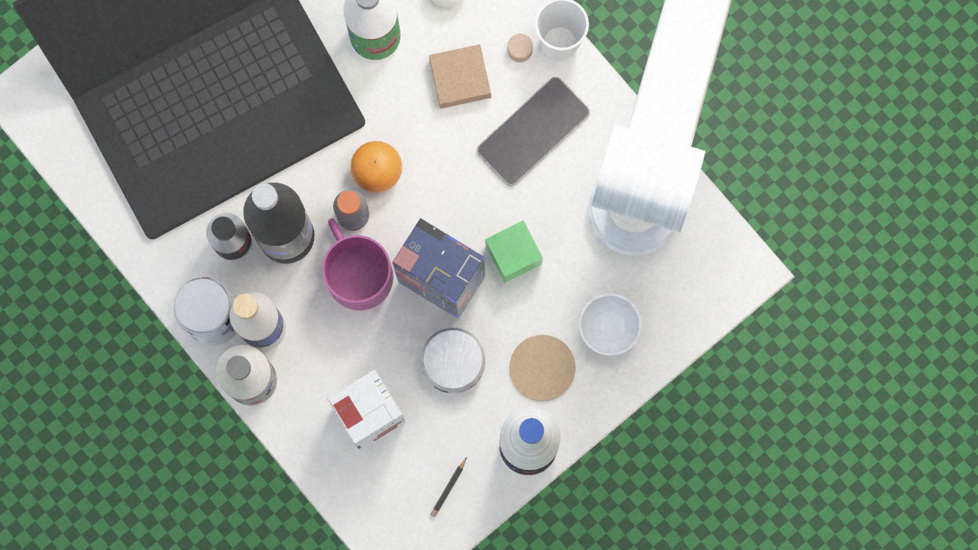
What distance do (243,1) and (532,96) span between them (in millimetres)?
412

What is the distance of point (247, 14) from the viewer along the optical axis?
311.3 cm

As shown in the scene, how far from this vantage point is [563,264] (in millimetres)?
3074

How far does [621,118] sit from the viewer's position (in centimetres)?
310.3

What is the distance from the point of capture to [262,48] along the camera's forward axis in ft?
10.186

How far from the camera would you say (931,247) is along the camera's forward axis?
12.825ft

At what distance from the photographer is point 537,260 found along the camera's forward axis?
3021 millimetres

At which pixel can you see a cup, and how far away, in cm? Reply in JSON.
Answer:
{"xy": [561, 28], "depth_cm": 311.7}

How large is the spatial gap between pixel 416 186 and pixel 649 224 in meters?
0.323

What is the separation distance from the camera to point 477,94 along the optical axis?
3.079 m

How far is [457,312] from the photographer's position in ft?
9.817

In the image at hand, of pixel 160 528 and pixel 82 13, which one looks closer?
pixel 82 13

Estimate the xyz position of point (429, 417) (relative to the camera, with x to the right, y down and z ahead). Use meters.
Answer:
(-0.079, 0.189, 3.044)

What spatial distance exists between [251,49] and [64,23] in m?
0.261

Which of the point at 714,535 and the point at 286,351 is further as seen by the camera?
the point at 714,535

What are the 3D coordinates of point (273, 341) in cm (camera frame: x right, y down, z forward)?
(-28.3, 8.7, 300.1)

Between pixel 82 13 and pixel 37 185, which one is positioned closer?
pixel 82 13

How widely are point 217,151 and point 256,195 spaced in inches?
12.65
